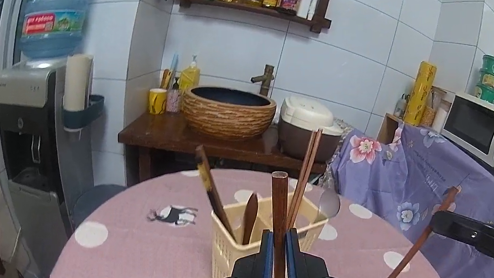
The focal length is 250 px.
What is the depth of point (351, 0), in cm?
104.2
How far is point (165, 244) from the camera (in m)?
0.402
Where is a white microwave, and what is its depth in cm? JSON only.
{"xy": [489, 132], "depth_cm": 75.2}
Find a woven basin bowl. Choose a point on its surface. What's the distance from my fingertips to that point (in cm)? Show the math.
Where the fingertips would meet: pixel (279, 237), depth ≈ 13.1 cm
Woven basin bowl: pixel (226, 113), depth ≈ 82.3 cm
Ahead = object depth - fingertip depth = 82.3 - 13.1 = 69.2 cm
Right of the fingertips ≈ -18.3 cm
Down from the fingertips ≈ -23.6 cm
Straight-line distance = √(ahead² + right² + down²) = √(69.2² + (-18.3)² + (-23.6)²) = 75.4 cm
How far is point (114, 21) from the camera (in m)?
0.616
